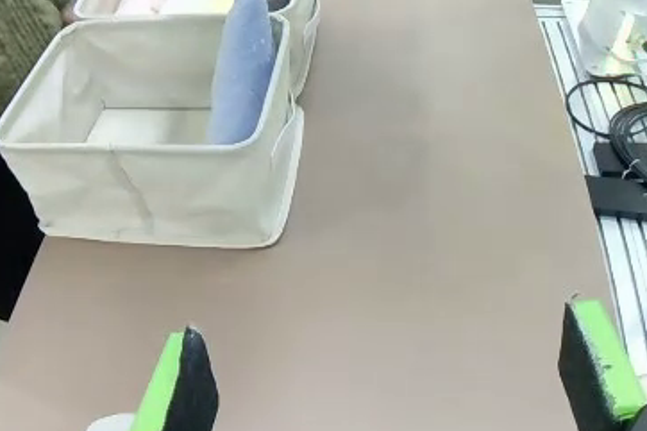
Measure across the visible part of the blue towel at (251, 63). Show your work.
Actual span ≈ 5.5 cm
Endpoints: (219, 57), (271, 68)
Apparent span = √((271 - 219)² + (68 - 57)²) = 53 px
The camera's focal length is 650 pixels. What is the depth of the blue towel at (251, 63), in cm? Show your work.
Depth = focal length × actual span / apparent span = 650 × 5.5 / 53 = 67.5 cm
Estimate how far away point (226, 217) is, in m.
0.62
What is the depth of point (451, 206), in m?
0.67
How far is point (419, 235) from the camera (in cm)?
64.7
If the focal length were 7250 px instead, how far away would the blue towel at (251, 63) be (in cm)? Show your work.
Depth = focal length × actual span / apparent span = 7250 × 5.5 / 53 = 752.4 cm
